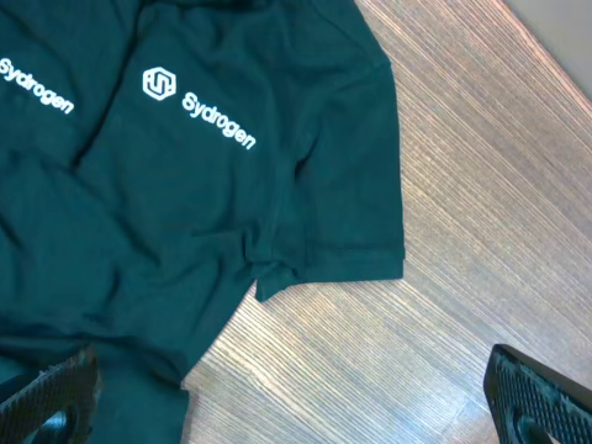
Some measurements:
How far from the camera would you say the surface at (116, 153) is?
0.275 metres.
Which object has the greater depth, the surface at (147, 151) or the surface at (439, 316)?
The surface at (439, 316).
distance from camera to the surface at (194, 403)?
0.287 metres.
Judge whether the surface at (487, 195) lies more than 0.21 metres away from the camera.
Yes.
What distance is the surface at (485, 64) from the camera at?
0.345 metres.
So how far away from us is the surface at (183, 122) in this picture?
0.285 metres.
